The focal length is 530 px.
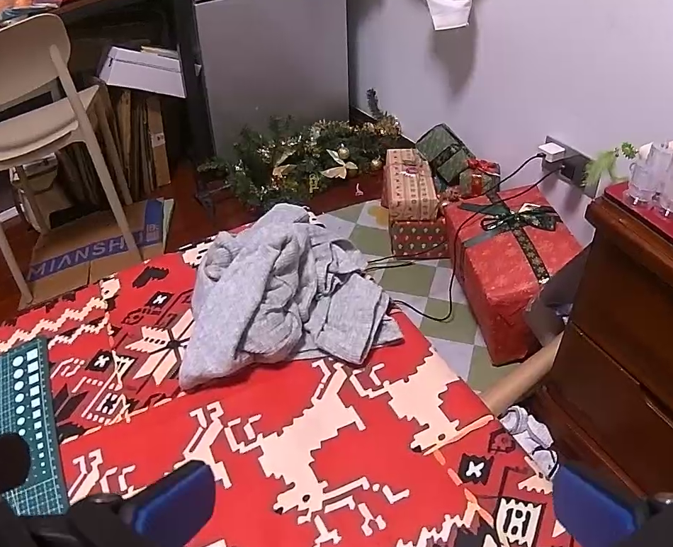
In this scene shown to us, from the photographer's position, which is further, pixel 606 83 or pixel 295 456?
pixel 606 83

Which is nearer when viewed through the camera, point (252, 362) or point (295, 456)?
point (295, 456)

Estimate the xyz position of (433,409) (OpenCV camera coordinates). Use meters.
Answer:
(0.076, 0.107, 0.404)

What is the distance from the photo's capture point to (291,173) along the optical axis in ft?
5.33

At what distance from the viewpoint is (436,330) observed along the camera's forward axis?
119.3cm

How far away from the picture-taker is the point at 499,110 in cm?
130.9

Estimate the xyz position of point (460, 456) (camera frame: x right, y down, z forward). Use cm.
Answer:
(9.2, 13.5, 36.7)

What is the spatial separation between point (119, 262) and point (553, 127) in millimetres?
1209

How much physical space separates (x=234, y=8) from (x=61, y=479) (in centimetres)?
145.9

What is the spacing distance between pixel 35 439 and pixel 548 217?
3.224 ft

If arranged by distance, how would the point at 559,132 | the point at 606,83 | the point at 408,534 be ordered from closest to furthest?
the point at 408,534, the point at 606,83, the point at 559,132

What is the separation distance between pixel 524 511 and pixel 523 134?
1.13 m

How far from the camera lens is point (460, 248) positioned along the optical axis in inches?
43.53

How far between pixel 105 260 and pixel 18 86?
58.7cm

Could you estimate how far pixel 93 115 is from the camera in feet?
4.41

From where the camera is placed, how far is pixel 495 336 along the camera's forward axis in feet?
3.31

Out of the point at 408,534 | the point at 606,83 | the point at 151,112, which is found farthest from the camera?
the point at 151,112

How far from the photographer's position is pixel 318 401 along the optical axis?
16.52 inches

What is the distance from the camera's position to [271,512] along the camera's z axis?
34.4cm

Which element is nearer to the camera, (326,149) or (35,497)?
(35,497)

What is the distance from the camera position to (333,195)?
163.8 centimetres

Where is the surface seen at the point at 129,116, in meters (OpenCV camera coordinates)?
(-0.674, -0.520, 1.569)

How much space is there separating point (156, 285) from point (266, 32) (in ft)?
4.12
